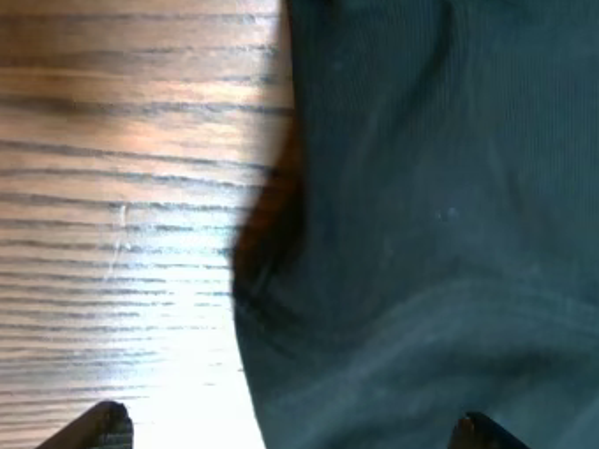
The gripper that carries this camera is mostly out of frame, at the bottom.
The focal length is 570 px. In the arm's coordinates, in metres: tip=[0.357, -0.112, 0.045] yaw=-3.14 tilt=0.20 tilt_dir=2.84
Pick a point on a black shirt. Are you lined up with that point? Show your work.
Black shirt: pixel (575, 176)
Going straight down, the gripper lands at: (250, 259)
Offset right in the picture ≈ 0.082 m
Offset up in the picture ≈ 0.018 m
Picture right, in the arm's axes = (cos(yaw), sin(yaw)) = (cos(-3.14), sin(-3.14)) = (-1.000, -0.002)
Picture up, in the arm's axes = (-sin(yaw), cos(yaw)) = (0.002, -1.000)
Move = offset right × picture right + offset up × picture up = 0.082 × (-1.000, -0.002) + 0.018 × (0.002, -1.000) = (-0.082, -0.018) m
Target = tip + move = (0.357, -0.112) + (-0.082, -0.018) = (0.275, -0.130) m
Length of the move = √((-0.082)² + (-0.018)²) = 0.084 m
Lined up (within 0.02 m)? 0.084 ≥ 0.02, so no
